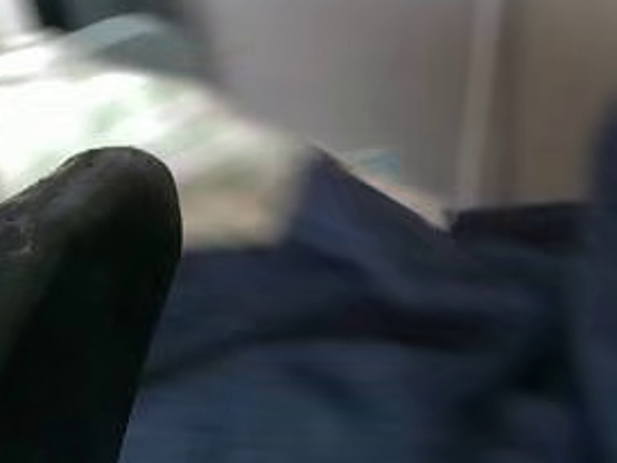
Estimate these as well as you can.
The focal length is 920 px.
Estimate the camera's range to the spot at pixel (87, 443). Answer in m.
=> roughly 0.082 m
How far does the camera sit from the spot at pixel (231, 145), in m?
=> roughly 0.336 m
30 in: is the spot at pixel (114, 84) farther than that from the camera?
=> nope
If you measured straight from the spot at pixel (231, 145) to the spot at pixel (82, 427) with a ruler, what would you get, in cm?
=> roughly 26.0 cm
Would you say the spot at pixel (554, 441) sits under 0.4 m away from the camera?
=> yep
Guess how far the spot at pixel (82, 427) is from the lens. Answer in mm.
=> roughly 80 mm
